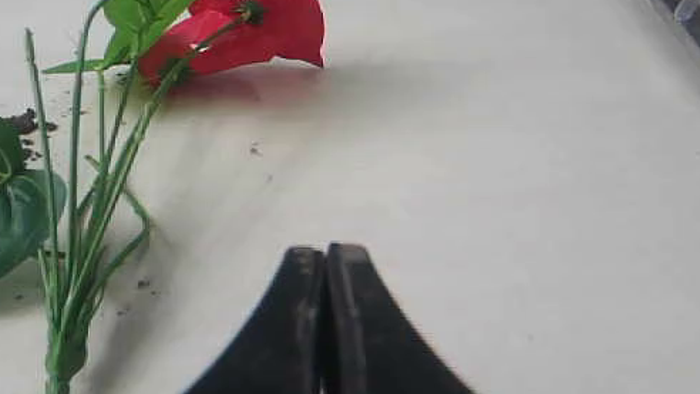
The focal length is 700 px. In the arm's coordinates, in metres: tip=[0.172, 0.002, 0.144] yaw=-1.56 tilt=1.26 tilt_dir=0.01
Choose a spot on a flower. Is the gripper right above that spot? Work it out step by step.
Flower: at (249, 19)
Going straight down, the gripper lands: below the picture
Error right in the picture ~ -0.048 m
Error up in the picture ~ 0.337 m
Picture right, in the arm's axes = (cos(yaw), sin(yaw)) = (cos(-1.56), sin(-1.56)) = (0.011, -1.000)
Picture up, in the arm's axes = (-sin(yaw), cos(yaw)) = (1.000, 0.011)
Move = error right * picture right + error up * picture up = -0.048 * (0.011, -1.000) + 0.337 * (1.000, 0.011) = (0.336, 0.052) m
New position = tip + move = (0.172, 0.002) + (0.336, 0.052) = (0.508, 0.054) m
Length of the move = sqrt(0.336**2 + 0.052**2) = 0.340 m
Lined up (within 0.02 m)? 0.340 >= 0.02, so no
